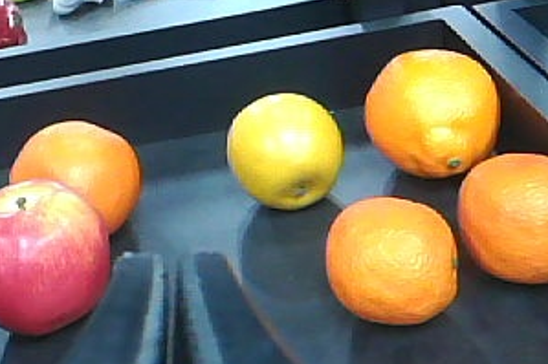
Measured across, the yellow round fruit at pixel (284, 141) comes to 8.2cm.
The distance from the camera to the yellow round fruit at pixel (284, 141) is 62.9cm.
